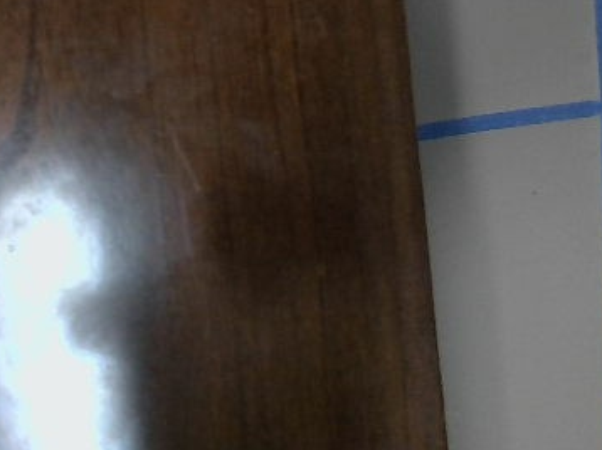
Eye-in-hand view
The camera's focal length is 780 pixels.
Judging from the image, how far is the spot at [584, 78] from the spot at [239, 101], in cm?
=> Straight line: 29.7 cm.
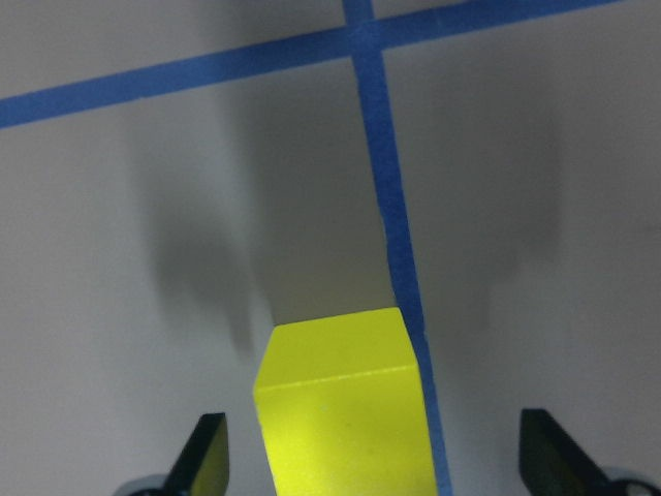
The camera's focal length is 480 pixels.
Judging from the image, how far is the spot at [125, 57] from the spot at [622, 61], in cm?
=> Straight line: 17.1 cm.
